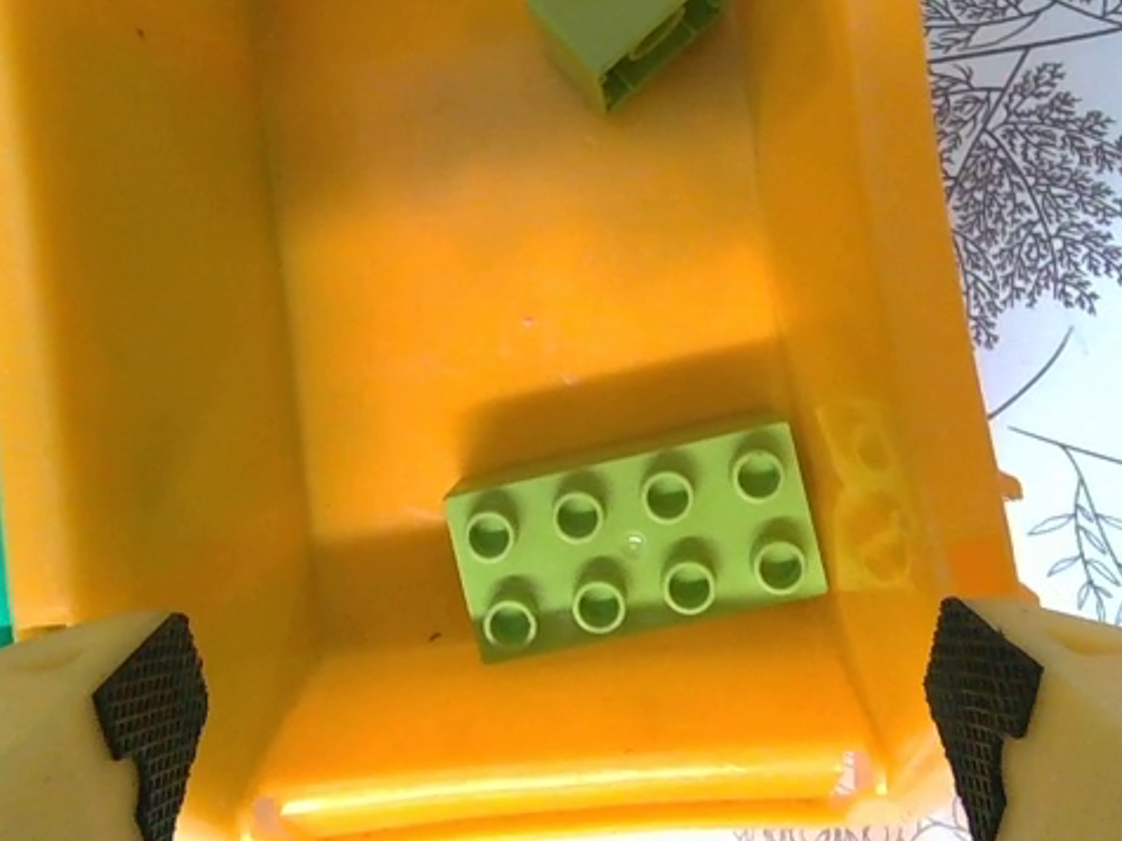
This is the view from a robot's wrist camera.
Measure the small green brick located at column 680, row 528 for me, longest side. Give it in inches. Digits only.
2.4
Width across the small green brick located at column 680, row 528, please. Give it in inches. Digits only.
1.2
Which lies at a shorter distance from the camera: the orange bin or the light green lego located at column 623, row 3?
light green lego
